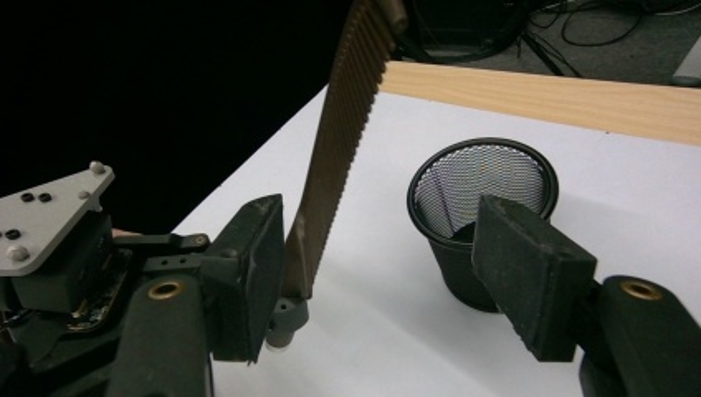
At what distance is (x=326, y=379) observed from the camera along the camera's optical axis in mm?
284

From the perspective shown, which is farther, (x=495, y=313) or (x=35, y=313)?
(x=495, y=313)

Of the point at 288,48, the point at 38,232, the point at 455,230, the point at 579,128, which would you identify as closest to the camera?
the point at 38,232

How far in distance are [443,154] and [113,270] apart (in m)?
0.21

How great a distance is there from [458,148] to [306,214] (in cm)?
14.7

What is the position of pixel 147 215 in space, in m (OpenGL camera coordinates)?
(-0.649, -0.058, -1.151)

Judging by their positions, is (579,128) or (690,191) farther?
(579,128)

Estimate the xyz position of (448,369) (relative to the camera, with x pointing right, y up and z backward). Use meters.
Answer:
(0.071, -0.122, -0.255)

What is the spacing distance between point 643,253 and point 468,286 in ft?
0.42

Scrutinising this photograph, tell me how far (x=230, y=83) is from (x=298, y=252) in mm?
1205

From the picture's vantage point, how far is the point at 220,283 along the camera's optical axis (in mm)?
70

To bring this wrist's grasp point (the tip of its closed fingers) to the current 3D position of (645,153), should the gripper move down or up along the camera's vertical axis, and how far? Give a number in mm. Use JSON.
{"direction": "up", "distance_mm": 44}

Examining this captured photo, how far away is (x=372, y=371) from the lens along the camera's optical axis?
0.28 meters

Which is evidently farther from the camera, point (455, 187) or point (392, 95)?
point (392, 95)

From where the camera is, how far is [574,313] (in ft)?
0.22

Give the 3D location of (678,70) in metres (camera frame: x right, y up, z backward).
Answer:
(0.998, 0.387, -1.086)

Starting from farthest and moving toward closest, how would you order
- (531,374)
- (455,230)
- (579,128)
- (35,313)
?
1. (579,128)
2. (455,230)
3. (531,374)
4. (35,313)

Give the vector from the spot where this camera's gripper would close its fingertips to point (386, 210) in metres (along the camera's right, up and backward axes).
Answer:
(0.029, -0.007, -0.260)

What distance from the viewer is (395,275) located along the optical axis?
320 millimetres

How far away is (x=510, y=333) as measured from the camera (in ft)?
0.83

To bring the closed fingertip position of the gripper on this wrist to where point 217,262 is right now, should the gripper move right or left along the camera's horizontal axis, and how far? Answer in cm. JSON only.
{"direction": "left", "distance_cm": 3.4}

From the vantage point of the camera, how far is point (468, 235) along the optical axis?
0.31 meters

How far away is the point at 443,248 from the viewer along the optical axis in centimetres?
22.4

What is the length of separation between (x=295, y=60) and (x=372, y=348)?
1.31 meters

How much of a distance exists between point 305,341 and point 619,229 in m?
0.27

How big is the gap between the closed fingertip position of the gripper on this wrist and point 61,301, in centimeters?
14.9

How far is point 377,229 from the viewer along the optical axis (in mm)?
361
